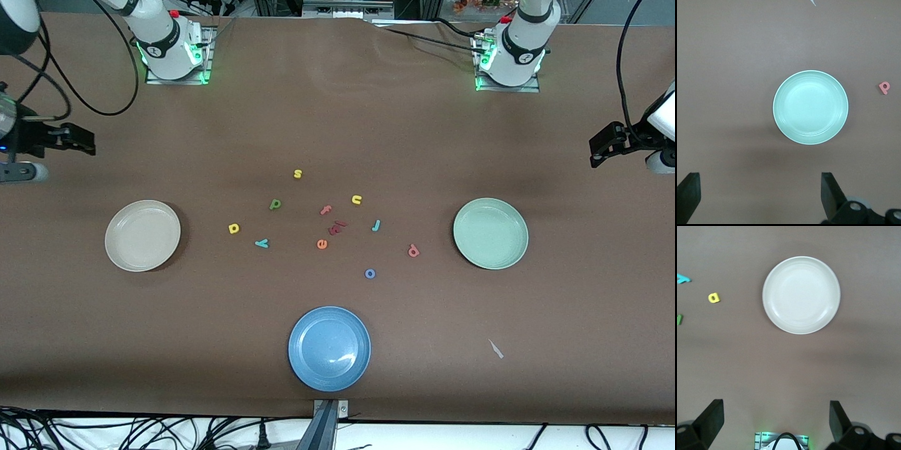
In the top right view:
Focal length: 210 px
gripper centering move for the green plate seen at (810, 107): 10.9 cm to the right, 0.6 cm up
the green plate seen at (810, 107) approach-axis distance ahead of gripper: 39.4 cm
